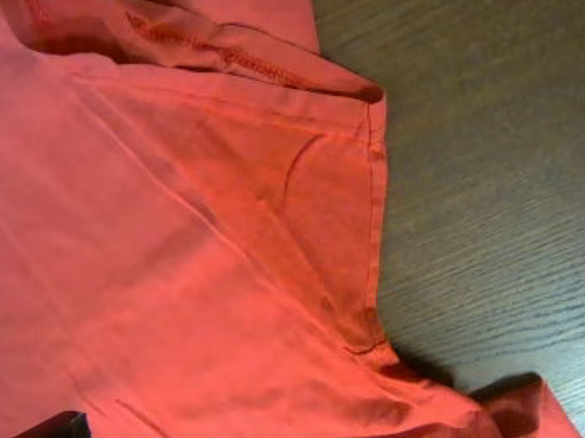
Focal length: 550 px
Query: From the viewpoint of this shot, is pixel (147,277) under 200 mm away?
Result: No.
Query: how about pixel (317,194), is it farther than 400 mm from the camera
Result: No.
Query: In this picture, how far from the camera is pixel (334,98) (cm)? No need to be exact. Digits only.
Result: 27
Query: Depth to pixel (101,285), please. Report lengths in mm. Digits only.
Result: 297
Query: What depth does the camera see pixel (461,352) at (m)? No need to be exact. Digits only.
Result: 0.28
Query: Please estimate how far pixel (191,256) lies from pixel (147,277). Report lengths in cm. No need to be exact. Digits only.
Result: 3
